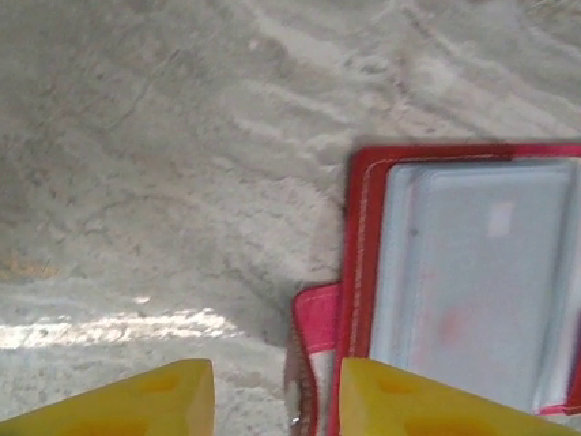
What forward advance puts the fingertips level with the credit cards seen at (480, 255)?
7.0 centimetres

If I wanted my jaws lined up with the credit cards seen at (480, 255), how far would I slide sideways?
6.3 centimetres to the right

